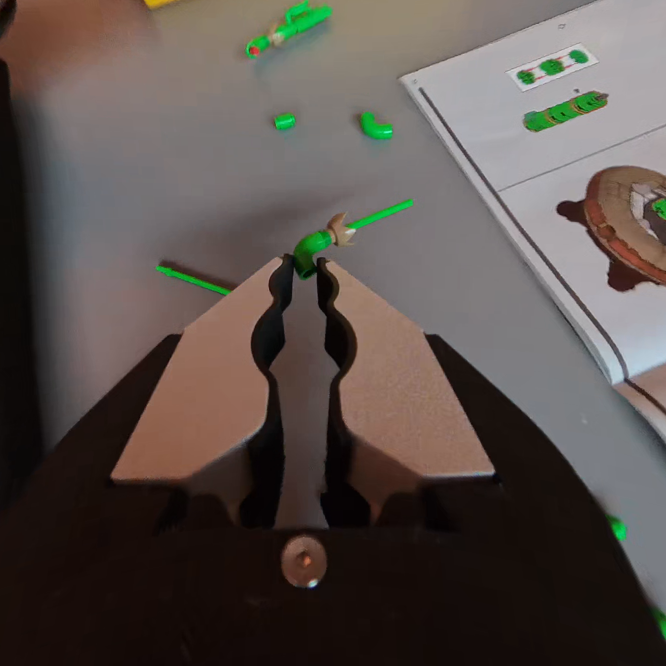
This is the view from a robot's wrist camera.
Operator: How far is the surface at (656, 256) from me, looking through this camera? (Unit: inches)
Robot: 6.9 inches.
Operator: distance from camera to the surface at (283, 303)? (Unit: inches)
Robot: 4.9 inches.
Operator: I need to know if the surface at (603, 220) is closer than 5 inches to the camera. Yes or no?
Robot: No.
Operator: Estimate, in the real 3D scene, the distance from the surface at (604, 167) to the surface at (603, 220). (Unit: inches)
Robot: 1.3 inches.
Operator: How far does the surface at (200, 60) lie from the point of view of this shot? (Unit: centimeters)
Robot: 23.7 centimeters.
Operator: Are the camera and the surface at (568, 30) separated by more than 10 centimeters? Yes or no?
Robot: Yes.
